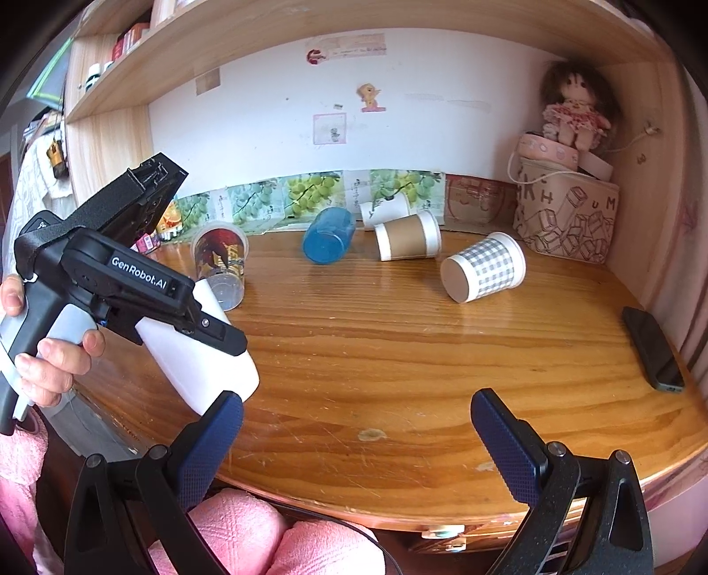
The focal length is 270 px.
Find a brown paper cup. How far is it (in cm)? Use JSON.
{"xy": [414, 236], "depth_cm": 34.9}
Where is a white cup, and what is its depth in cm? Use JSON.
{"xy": [490, 266], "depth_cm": 26.3}
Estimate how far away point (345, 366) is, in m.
0.232
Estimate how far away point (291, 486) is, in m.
0.146
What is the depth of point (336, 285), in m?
0.342
